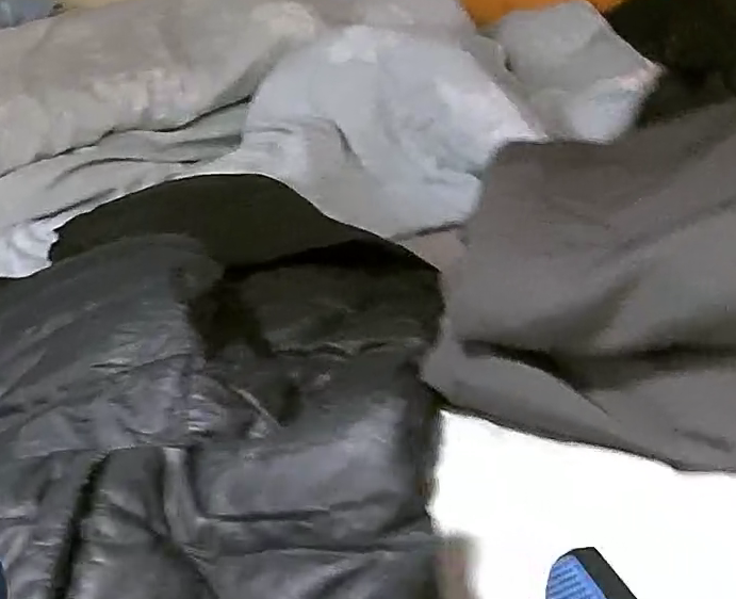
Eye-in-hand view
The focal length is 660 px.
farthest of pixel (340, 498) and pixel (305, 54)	Pixel (305, 54).
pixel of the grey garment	(725, 261)
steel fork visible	N.
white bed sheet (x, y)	(653, 550)
